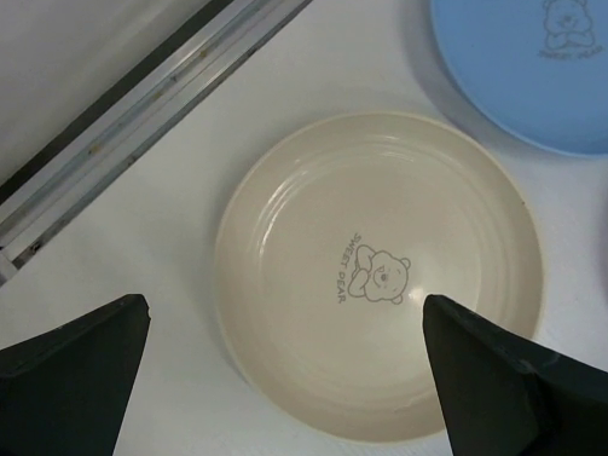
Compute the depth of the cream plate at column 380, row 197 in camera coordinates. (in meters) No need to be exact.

0.30m

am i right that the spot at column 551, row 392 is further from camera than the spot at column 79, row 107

nope

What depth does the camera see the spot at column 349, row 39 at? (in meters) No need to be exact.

0.32m

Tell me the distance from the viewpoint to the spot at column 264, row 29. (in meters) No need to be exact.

0.33m

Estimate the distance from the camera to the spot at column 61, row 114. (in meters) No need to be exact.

0.34m

